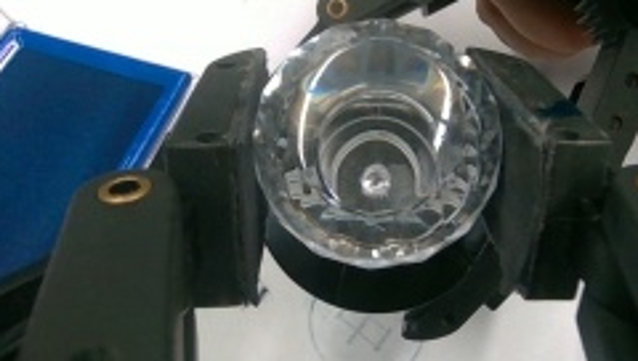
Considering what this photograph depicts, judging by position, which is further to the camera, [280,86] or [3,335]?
[280,86]

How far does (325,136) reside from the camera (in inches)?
3.73

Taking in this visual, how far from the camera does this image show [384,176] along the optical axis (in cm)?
9.4

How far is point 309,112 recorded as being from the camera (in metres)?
0.095

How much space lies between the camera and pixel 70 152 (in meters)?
0.215

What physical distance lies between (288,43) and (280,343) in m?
0.130

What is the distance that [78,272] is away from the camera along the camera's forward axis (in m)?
0.065

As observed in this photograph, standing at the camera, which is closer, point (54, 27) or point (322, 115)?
point (322, 115)

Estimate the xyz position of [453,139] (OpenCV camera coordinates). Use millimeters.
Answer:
(22, -7, 94)

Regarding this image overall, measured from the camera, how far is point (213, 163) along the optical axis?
0.081 m

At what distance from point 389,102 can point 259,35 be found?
0.177m

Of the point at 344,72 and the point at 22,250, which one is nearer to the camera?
the point at 344,72

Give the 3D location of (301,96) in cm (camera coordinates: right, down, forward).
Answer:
(-0.3, -1.4, 9.5)

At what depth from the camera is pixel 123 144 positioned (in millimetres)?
216

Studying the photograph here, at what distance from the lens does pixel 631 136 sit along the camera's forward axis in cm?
12.9

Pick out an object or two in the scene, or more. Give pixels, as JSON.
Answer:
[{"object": "clear faceted crystal knob", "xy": [378, 152]}]

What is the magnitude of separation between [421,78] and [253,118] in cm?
2.8

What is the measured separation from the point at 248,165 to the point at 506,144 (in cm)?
4.1
